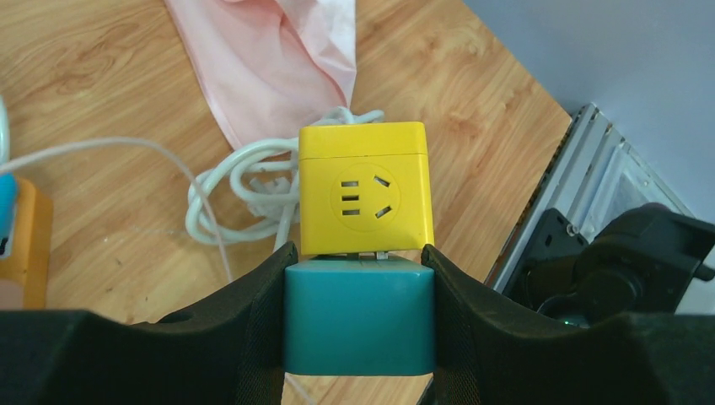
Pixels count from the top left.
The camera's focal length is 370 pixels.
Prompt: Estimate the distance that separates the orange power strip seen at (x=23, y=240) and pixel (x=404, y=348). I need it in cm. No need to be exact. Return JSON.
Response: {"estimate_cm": 22}

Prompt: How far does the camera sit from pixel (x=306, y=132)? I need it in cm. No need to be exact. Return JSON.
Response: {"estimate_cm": 15}

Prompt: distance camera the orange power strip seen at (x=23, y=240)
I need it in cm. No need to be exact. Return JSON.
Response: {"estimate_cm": 20}

